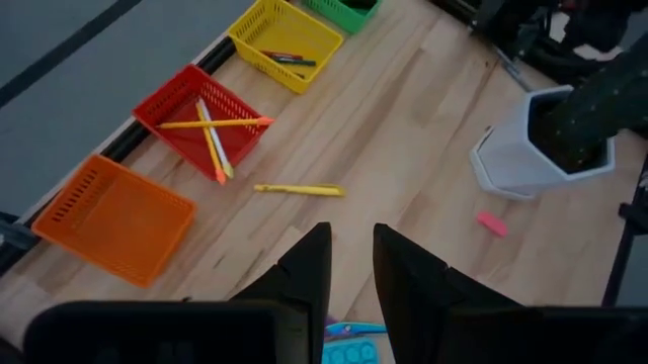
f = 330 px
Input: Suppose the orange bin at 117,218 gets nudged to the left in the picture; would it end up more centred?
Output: no
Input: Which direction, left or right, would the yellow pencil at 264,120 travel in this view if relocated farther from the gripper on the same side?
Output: left
